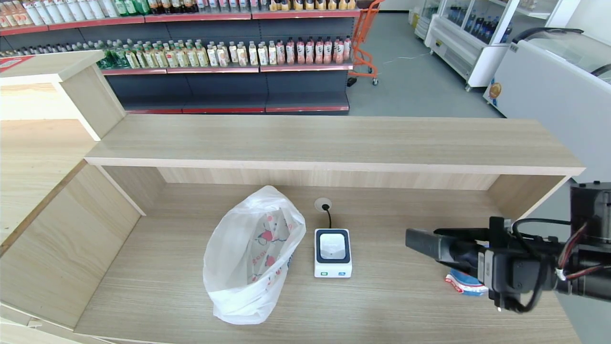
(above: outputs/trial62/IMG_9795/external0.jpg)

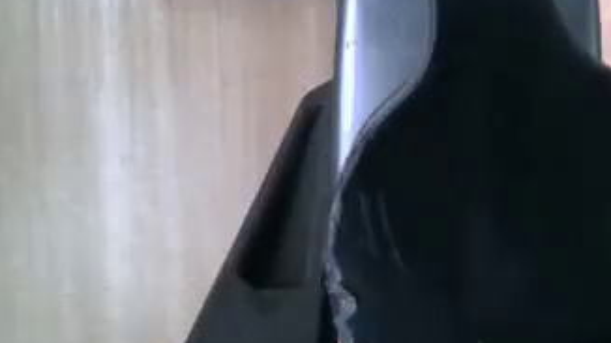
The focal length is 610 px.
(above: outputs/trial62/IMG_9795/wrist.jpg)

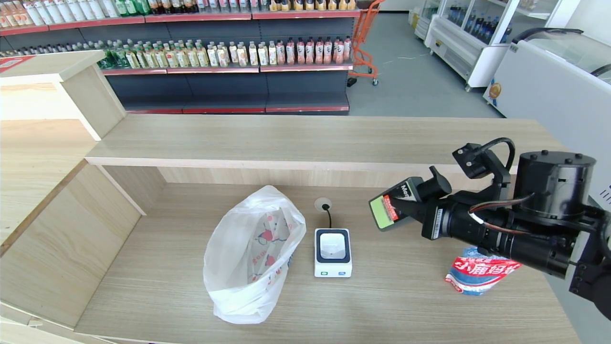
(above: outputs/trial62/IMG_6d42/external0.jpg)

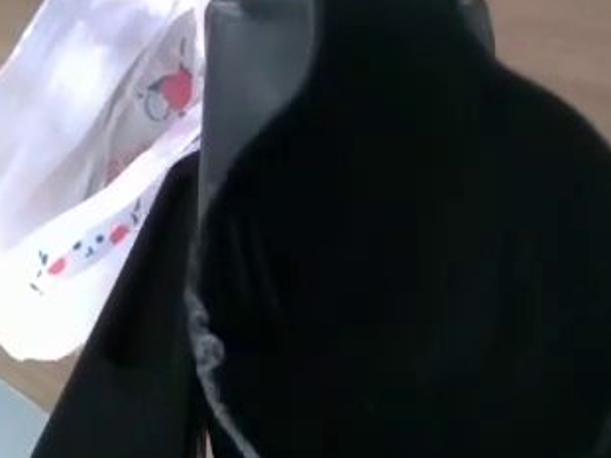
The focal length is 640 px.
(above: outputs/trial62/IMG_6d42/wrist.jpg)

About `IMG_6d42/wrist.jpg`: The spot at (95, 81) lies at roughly 20 inches from the camera.
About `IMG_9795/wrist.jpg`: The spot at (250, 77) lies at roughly 15 inches from the camera.
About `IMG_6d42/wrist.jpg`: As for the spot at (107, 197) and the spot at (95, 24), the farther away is the spot at (95, 24).
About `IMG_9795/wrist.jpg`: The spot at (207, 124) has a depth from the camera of 15 inches.
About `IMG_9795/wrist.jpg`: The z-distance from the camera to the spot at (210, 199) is 15 inches.
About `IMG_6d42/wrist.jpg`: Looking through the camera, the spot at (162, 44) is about 21 inches away.
